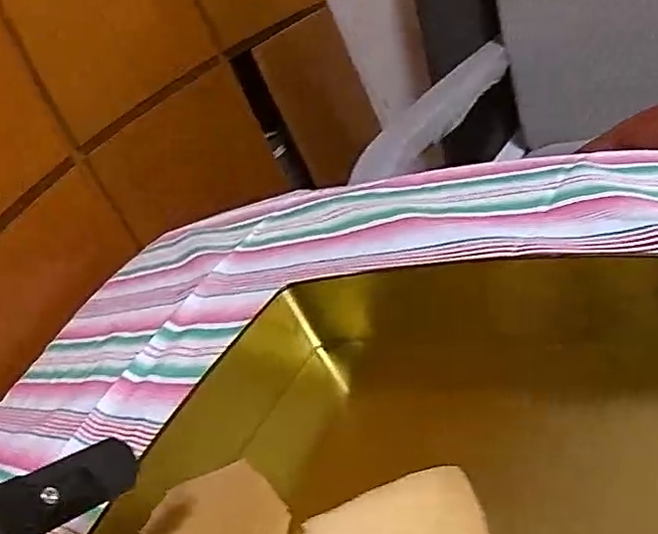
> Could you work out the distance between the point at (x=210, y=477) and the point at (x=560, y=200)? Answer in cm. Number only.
29.9
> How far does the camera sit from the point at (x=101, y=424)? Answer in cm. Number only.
47.7
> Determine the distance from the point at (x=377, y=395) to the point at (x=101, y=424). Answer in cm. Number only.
26.9
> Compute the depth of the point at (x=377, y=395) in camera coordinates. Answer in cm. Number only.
33.2
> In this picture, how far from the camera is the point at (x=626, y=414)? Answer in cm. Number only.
23.7
